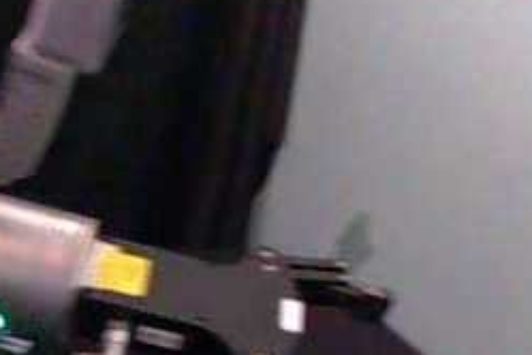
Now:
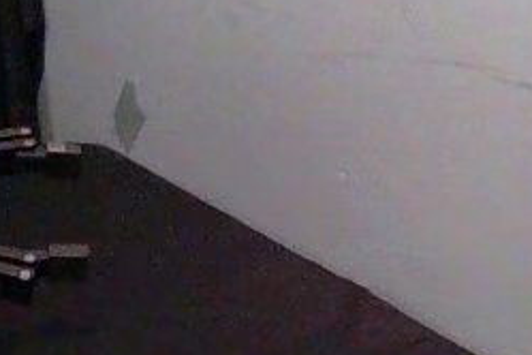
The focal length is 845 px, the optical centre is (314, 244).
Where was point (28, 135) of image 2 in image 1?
[339, 269]
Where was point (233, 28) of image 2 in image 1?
[504, 193]
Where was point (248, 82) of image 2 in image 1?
[508, 249]
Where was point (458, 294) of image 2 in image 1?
out of view
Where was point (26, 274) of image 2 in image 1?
out of view
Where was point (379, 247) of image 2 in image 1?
out of view
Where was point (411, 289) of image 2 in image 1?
out of view
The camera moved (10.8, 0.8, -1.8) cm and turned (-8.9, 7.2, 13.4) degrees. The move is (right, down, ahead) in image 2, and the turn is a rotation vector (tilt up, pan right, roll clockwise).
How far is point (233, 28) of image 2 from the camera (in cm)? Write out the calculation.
Same point in image 1: (504, 193)
Lens distortion: small
Without the rotation = (504, 193) rotated by (8.9, -7.2, -13.4) degrees = (367, 31)
Parallax in x = 367 - 233 = 134 px
Pixels from centre = 367 - 314 = 53 px
Depth = (focal length × move right - pixels from centre × move ahead) / parallax = (845 × 10.8 - 53 × (-1.8)) / 134 = (9126 - (-95.4)) / 134 = 9221.4 / 134 = 68.8 cm
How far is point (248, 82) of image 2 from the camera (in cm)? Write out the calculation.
Same point in image 1: (508, 249)
Lens distortion: small
Without the rotation = (508, 249) rotated by (8.9, -7.2, -13.4) degrees = (382, 86)
Parallax in x = 382 - 248 = 134 px
Pixels from centre = 382 - 314 = 68 px
Depth = (focal length × move right - pixels from centre × move ahead) / parallax = (845 × 10.8 - 68 × (-1.8)) / 134 = (9126 - (-122.4)) / 134 = 9248.4 / 134 = 69.0 cm
